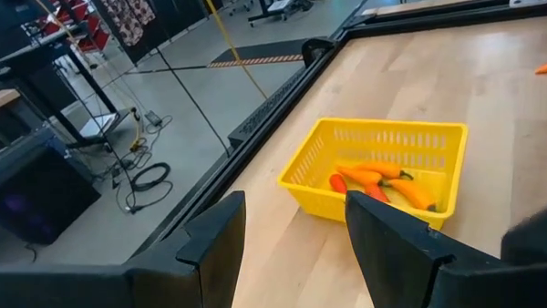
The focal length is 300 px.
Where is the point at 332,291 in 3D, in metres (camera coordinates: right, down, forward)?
(0.050, 0.116, 0.249)

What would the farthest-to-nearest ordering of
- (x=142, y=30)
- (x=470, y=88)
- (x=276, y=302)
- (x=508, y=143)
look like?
(x=142, y=30) > (x=470, y=88) > (x=508, y=143) > (x=276, y=302)

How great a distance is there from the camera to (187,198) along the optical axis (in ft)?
5.832

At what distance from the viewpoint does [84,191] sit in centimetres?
206.5

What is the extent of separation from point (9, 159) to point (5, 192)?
0.222m

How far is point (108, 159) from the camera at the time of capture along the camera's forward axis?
8.314 feet

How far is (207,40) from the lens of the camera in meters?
4.491

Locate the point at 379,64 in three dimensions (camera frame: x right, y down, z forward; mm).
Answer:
(189, -160, 529)

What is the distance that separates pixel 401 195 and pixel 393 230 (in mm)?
244

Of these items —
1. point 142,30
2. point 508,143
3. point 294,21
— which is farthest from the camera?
point 142,30

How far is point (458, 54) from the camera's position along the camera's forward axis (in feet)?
1.548

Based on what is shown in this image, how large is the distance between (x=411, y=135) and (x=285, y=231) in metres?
0.163

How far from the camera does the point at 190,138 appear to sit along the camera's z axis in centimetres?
233.6

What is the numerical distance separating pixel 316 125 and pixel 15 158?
7.450 ft

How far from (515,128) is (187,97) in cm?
299.2

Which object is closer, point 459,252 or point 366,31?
point 459,252

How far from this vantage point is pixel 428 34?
21.89 inches

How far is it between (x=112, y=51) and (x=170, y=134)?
116.04 inches

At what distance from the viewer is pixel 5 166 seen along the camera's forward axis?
5.911 ft

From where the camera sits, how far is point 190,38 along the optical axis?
16.378ft

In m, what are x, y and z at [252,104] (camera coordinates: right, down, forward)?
(-0.178, -0.408, 2.441)

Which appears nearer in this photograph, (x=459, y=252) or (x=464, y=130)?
(x=459, y=252)

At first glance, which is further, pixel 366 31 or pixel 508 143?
pixel 366 31
